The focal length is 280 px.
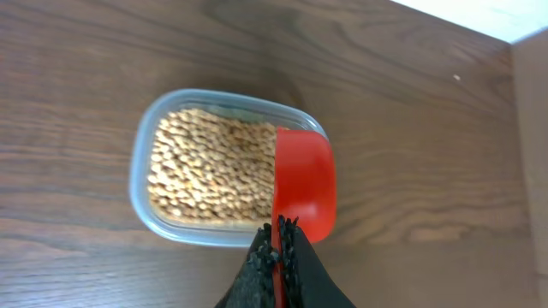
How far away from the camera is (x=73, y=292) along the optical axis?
22.9cm

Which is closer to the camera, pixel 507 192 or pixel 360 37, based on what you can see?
pixel 360 37

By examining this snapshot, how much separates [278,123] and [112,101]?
157 millimetres

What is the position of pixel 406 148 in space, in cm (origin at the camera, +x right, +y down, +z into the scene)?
(19.2, -0.6, 39.3)

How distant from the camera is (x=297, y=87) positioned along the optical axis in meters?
0.34

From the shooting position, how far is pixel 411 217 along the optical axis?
378 mm

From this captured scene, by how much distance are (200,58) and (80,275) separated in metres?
0.23

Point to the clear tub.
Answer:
(140, 162)

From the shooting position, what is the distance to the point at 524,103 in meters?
0.50

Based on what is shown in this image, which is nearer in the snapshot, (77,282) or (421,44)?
(77,282)

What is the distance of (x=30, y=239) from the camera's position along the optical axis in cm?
22.3

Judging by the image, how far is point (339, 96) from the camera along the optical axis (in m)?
0.36

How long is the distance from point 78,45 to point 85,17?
0.097ft

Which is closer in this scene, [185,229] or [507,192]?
[185,229]

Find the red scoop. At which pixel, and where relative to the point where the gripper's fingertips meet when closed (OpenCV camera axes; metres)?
(305,185), offset (0.015, -0.021, 0.024)

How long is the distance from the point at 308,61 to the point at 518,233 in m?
0.46

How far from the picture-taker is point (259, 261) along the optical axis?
7.6 cm

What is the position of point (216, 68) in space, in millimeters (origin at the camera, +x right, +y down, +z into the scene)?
(-60, -91, 302)

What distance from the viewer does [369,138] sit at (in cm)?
37.0
